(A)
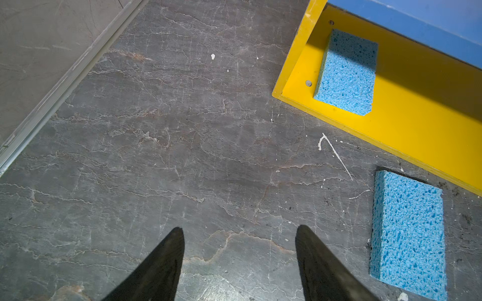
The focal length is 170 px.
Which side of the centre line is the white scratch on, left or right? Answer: right
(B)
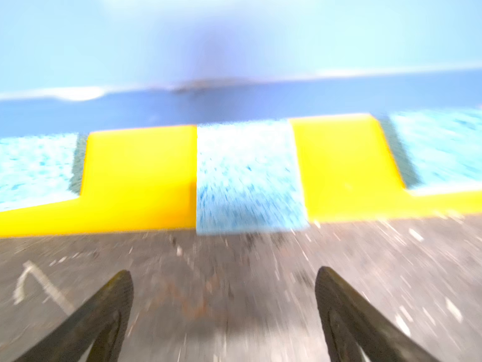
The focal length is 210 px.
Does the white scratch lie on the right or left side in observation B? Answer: right
